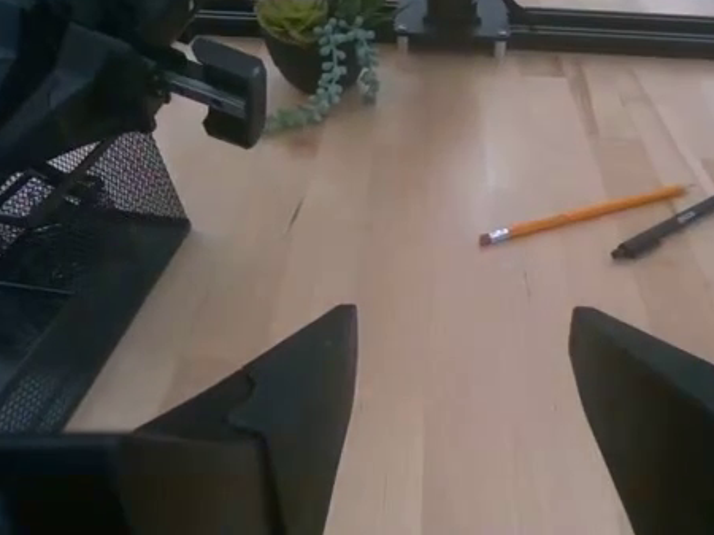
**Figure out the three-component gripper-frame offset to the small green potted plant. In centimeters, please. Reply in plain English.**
Should be 10.2 centimeters to the left, 8.4 centimeters up and 39.4 centimeters forward.

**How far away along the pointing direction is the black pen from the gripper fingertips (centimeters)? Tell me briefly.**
25.0 centimeters forward.

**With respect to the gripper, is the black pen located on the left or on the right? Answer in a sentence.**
For the black pen, it's right.

